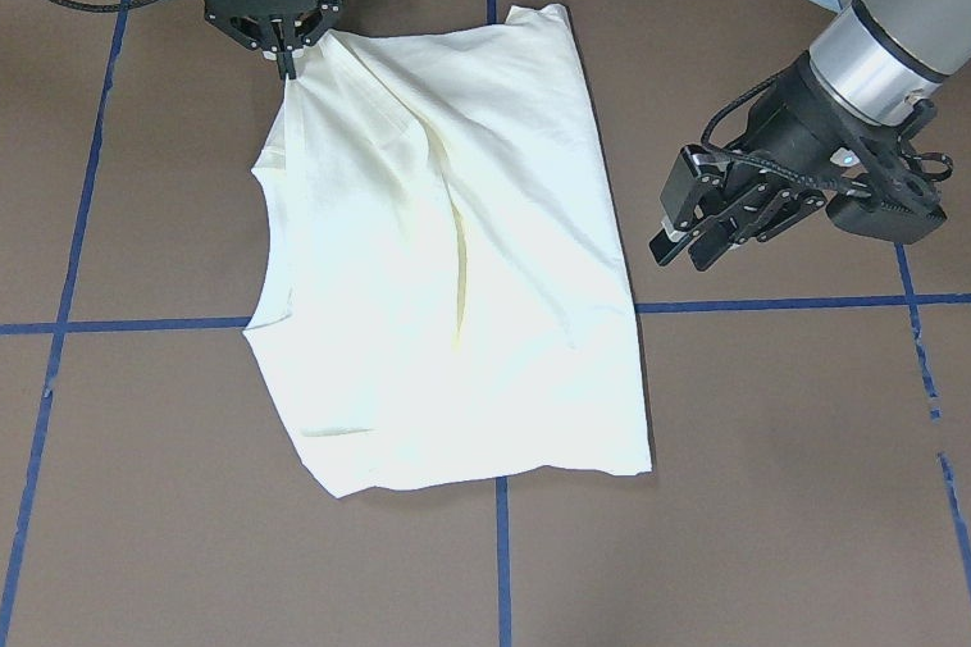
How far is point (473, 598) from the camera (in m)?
0.729
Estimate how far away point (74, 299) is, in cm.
81.8
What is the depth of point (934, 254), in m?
0.881
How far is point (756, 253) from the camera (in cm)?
87.8
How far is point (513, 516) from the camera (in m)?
0.757
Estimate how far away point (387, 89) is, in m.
0.893
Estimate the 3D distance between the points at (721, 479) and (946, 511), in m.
0.198
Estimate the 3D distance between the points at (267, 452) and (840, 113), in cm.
55.9
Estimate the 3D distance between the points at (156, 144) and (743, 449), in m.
0.640
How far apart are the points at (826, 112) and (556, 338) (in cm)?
35.3
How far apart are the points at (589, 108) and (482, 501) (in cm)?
39.9
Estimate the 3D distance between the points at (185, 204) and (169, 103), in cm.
12.2
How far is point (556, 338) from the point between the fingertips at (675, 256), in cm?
17.4
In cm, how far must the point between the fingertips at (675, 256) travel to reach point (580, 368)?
17.8
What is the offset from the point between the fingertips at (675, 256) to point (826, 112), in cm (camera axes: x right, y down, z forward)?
7.5, -9.7, -13.1
